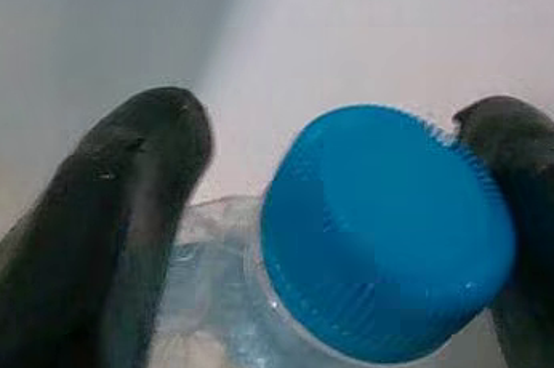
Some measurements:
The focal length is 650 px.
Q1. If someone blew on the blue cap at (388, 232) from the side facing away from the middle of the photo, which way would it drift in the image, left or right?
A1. Left.

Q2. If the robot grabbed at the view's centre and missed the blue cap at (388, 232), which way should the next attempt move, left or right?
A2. Right.

